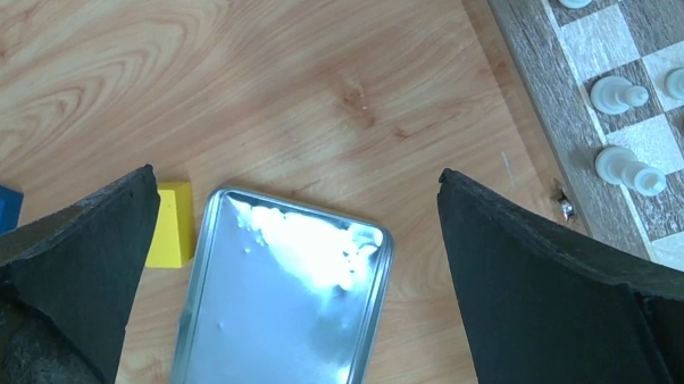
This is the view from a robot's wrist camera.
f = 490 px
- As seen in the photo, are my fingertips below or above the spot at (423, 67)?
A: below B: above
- A
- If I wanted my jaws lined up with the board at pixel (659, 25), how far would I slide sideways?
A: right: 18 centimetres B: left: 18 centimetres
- A
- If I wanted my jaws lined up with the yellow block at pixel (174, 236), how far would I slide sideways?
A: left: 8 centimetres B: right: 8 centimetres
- A
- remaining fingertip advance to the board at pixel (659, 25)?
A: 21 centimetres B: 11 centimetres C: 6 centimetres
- B
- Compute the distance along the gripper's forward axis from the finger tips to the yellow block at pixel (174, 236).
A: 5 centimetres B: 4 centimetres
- A
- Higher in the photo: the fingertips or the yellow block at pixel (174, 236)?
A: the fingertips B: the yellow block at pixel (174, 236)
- A
